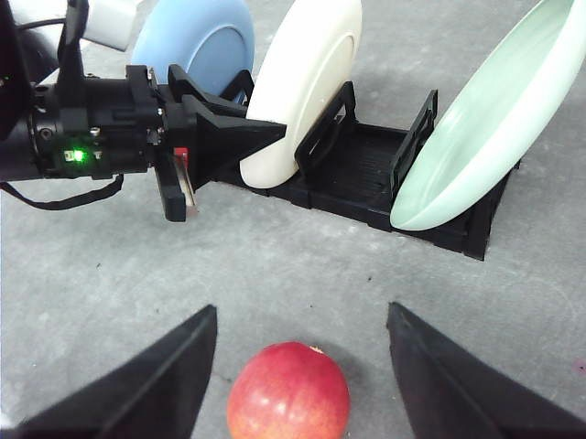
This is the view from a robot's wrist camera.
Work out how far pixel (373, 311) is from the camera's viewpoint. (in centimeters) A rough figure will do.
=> I'd say 34 centimeters.
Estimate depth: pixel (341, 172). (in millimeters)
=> About 432 millimeters from the camera.
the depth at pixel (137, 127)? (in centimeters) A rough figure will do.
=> It's 27 centimeters away.
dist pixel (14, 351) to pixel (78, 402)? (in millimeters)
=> That's roughly 441 millimeters.
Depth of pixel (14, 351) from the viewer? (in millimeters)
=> Somewhere near 421 millimeters.
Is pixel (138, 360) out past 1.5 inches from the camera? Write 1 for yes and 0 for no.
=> 1
